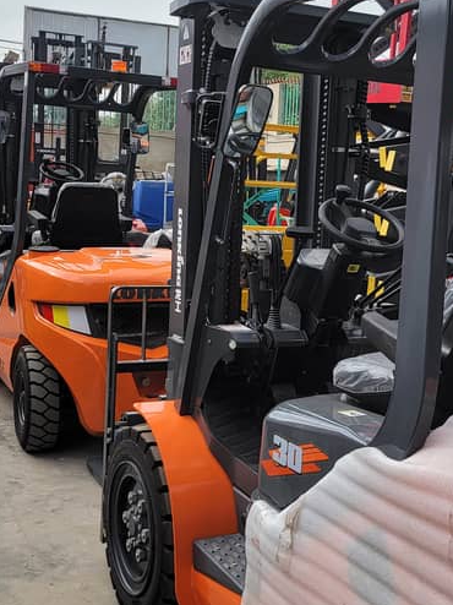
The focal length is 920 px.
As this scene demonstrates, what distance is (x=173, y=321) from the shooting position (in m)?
4.11

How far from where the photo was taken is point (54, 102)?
7.05 metres

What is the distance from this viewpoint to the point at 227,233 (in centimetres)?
353

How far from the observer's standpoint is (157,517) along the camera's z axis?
136 inches

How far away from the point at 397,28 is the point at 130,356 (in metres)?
2.80

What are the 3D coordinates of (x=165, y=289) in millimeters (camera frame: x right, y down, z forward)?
(-351, -80, 5496)

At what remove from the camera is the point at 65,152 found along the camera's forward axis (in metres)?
7.94

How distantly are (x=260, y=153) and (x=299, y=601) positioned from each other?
5990mm

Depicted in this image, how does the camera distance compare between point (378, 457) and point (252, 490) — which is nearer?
point (378, 457)

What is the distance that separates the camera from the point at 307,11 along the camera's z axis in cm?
376

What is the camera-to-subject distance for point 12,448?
20.4 ft

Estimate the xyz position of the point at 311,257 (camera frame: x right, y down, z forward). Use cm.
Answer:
(35, -18, 372)

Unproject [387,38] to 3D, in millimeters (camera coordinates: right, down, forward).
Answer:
(1139, -1870, 6385)

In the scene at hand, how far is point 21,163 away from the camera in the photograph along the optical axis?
660cm

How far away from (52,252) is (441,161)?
495 cm

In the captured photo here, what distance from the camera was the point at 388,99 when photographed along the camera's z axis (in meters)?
6.78

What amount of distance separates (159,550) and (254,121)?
63.0 inches

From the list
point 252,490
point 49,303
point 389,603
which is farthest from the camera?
point 49,303

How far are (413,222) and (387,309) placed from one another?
2247 mm

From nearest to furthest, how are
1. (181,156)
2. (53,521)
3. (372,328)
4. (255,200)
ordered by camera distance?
(372,328) < (181,156) < (53,521) < (255,200)

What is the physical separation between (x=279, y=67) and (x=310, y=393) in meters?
1.48

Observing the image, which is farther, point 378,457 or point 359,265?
point 359,265

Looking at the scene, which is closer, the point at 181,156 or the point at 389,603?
the point at 389,603
